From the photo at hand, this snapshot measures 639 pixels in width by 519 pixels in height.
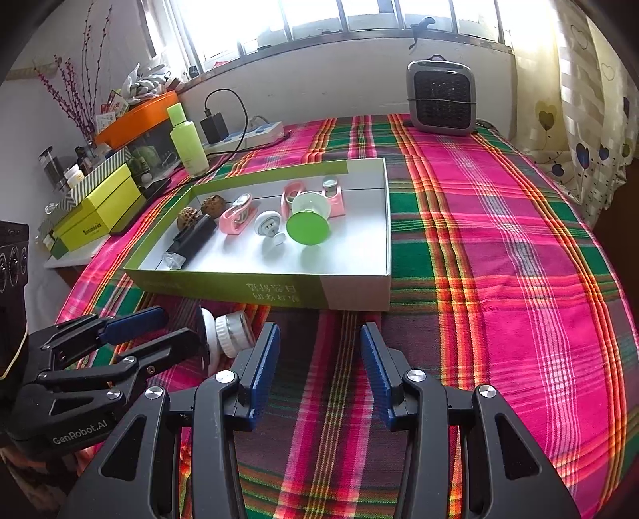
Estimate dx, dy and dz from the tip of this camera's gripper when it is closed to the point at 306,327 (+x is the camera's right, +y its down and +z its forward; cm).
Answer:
(-0.8, 0.2, 2.6)

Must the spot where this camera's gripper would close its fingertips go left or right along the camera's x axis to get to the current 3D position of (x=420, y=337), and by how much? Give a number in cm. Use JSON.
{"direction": "right", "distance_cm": 6.0}

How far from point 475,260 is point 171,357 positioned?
0.214 m

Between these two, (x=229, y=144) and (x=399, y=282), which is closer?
(x=399, y=282)

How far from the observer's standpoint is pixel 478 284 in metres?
0.145

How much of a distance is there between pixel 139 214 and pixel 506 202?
0.552 metres

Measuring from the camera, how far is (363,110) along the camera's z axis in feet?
1.731

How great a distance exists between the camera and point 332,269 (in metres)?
0.181

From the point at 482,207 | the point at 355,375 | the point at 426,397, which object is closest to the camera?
the point at 426,397

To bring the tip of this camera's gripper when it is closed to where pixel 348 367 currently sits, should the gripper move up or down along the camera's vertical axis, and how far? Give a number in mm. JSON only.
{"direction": "down", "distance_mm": 20}

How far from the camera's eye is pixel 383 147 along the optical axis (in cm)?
31.7

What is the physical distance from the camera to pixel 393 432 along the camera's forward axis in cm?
10.0

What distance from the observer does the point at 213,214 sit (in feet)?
0.862

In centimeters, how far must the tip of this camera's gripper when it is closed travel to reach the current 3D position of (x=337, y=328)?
2.4

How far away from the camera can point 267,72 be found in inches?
18.98

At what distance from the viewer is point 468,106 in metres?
0.274

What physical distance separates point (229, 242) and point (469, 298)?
0.216 metres

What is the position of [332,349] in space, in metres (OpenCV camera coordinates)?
(0.009, 0.049, 0.141)

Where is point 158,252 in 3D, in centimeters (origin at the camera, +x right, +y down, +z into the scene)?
(-17.9, -1.8, 23.4)

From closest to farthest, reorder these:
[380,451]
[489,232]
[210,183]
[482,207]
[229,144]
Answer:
1. [380,451]
2. [489,232]
3. [482,207]
4. [210,183]
5. [229,144]

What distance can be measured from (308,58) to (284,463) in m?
0.713

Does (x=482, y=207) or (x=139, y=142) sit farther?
(x=139, y=142)

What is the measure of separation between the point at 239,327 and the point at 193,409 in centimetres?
7.7

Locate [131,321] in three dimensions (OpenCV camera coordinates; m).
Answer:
(-0.136, 0.039, 0.139)

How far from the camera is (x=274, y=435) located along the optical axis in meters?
0.111

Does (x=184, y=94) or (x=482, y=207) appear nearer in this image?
(x=482, y=207)

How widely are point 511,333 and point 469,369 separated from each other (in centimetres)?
3.9
